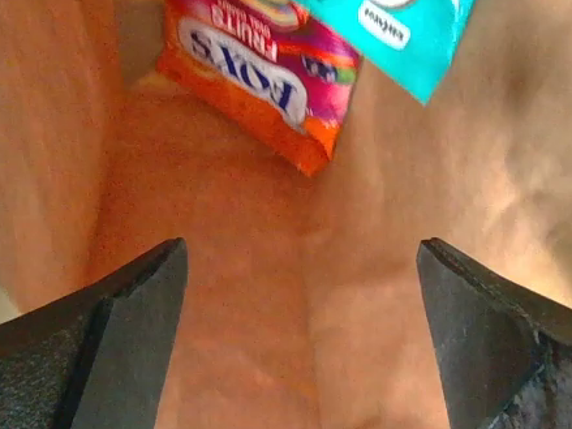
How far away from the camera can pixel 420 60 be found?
0.186m

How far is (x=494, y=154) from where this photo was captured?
6.67 inches

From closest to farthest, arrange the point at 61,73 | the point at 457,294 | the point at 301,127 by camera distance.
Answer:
the point at 457,294 → the point at 61,73 → the point at 301,127

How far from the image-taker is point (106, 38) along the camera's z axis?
0.970ft

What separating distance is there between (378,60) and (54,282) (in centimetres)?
16.7

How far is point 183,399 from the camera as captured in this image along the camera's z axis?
0.223m

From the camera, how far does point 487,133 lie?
0.558 feet

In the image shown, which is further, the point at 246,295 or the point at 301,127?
the point at 301,127

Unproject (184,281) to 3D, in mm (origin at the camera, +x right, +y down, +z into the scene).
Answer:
(-30, 19, 152)

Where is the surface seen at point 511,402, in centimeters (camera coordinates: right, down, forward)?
(3.8, 3.1, 8.5)

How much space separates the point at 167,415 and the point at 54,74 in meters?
0.155

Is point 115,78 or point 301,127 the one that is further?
point 115,78

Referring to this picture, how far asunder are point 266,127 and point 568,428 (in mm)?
256

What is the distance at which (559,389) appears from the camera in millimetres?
68

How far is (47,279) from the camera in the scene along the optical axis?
0.220 m

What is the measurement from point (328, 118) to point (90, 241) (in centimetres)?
14.1

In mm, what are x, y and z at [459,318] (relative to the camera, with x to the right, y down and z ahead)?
(39, 23, 113)

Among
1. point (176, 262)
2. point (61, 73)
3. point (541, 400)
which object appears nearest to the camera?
point (541, 400)

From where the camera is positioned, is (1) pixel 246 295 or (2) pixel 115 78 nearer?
(1) pixel 246 295

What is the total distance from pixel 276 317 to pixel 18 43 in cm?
15.9

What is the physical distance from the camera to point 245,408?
22.1cm

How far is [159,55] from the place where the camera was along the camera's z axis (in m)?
0.325

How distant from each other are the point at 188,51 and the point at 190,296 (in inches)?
5.91
